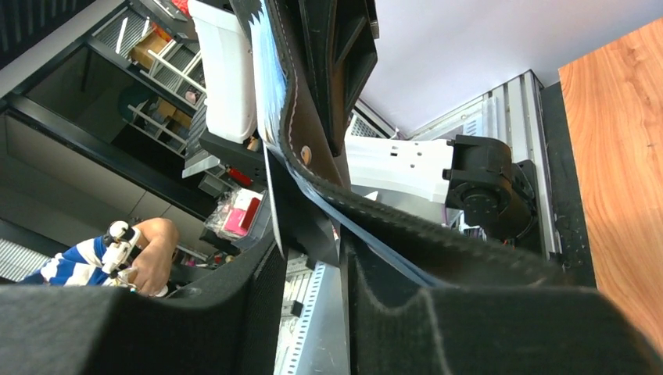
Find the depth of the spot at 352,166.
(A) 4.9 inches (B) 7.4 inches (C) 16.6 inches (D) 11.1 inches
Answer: (C) 16.6 inches
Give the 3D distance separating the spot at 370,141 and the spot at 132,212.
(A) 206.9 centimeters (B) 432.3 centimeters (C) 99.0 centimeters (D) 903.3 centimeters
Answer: (B) 432.3 centimeters
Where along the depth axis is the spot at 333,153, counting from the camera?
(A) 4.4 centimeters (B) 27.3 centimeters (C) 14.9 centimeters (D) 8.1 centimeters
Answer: (C) 14.9 centimeters
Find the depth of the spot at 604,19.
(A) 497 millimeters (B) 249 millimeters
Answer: (A) 497 millimeters
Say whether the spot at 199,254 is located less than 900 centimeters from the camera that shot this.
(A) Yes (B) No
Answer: (A) Yes
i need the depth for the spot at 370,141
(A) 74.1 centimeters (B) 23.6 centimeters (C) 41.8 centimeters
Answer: (C) 41.8 centimeters
